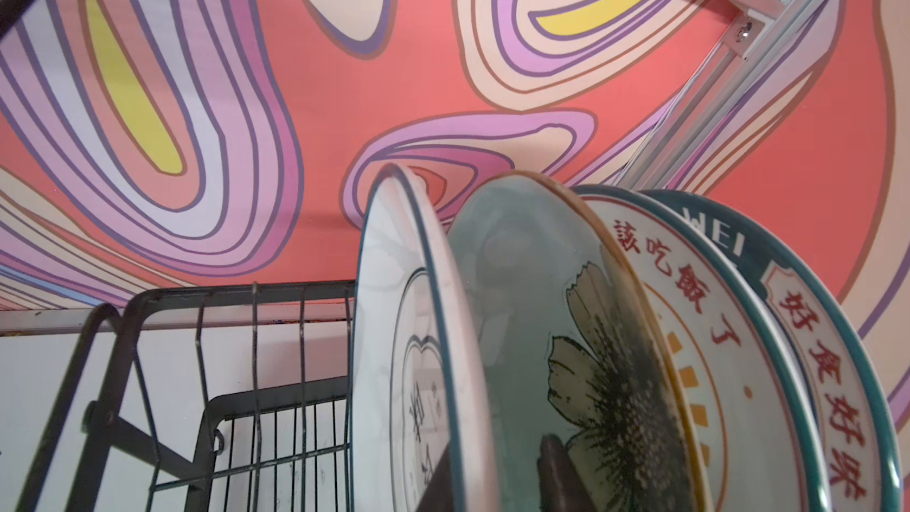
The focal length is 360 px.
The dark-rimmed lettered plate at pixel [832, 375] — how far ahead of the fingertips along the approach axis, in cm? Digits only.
3.4
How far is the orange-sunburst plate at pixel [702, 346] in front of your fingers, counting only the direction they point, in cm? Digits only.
4.5
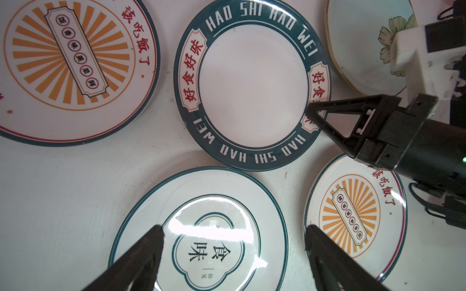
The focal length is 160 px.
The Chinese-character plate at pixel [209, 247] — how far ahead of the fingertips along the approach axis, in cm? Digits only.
6.1
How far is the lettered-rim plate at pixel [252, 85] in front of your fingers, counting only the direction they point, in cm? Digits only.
16.8
